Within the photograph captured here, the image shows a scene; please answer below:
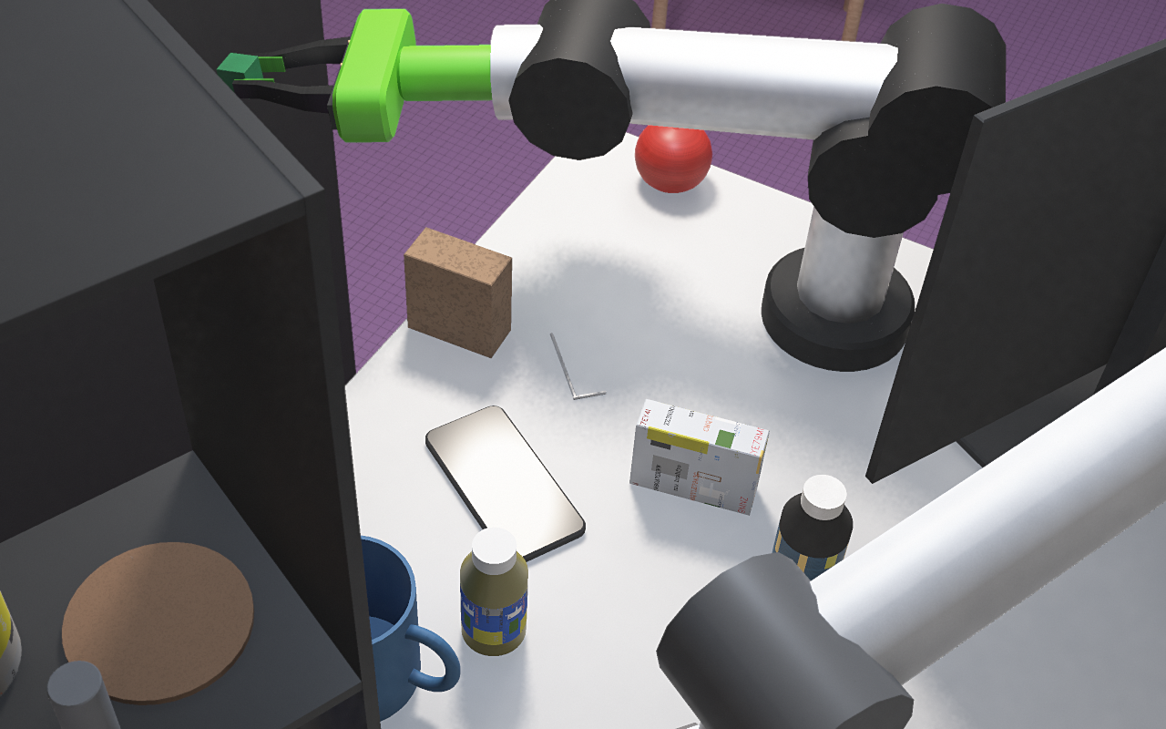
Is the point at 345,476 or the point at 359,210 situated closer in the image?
the point at 345,476

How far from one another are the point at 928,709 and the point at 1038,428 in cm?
28.5

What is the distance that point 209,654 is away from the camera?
0.686 meters

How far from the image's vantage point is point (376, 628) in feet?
3.448

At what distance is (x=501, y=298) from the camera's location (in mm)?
1210

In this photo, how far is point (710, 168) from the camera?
137.8 cm

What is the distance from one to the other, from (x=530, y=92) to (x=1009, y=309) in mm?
410

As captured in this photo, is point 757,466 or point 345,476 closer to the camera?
point 345,476

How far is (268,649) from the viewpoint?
694 millimetres

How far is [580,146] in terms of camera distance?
1.188 metres

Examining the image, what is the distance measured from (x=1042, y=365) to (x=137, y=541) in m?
0.659

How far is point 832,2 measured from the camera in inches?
130.77

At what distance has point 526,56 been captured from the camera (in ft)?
3.830

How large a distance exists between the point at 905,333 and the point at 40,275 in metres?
0.916

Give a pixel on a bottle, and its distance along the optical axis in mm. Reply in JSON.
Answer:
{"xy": [815, 526], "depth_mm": 1026}

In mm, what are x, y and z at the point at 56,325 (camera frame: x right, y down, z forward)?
(-494, -36, 1384)

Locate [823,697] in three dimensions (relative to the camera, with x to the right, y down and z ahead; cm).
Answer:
(10.3, 14.2, 62.8)

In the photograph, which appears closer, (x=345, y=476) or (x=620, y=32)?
(x=345, y=476)
